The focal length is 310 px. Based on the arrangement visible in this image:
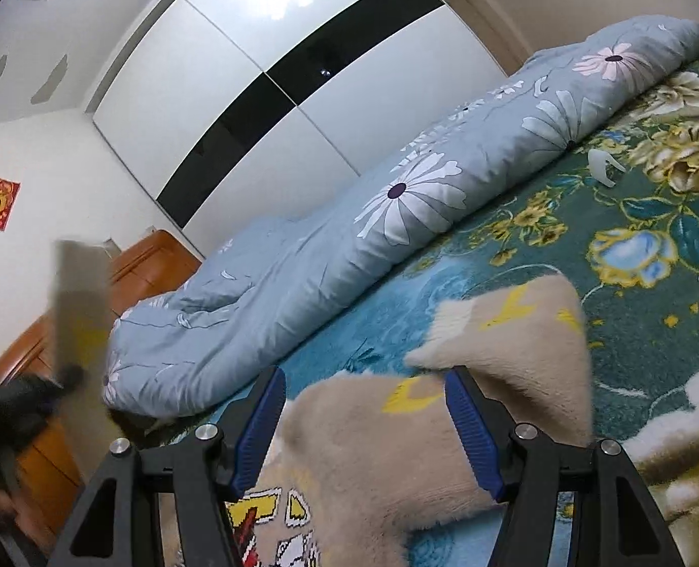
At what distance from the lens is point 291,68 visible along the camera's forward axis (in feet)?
4.33

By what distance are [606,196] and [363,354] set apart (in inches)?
11.46

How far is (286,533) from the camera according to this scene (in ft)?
0.61

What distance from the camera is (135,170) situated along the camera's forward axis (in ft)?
5.27

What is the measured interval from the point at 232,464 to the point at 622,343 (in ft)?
0.61

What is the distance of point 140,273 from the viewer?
3.907 feet

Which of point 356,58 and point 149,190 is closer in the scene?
point 356,58

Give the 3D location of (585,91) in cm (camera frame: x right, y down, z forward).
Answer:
(30.2, -25.3, 25.6)

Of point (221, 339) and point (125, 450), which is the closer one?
point (125, 450)

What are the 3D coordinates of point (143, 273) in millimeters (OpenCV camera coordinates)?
(-952, -51, 1208)

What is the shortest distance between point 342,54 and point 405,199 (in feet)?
4.57

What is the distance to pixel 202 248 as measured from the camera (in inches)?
70.75

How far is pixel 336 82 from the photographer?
1348 mm

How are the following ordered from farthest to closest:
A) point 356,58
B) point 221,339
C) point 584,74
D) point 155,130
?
1. point 155,130
2. point 356,58
3. point 221,339
4. point 584,74

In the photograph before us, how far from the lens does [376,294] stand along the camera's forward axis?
411 mm

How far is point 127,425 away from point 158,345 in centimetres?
35.8

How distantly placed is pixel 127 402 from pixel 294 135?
142.2 cm

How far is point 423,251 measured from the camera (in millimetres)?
395

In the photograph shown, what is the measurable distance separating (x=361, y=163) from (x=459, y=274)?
137.2 cm

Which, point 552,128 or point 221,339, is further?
point 221,339

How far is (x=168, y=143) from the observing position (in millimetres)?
1523

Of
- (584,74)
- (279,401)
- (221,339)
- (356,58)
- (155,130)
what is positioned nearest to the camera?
(279,401)

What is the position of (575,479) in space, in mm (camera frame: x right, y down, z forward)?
(60, 52, 53)
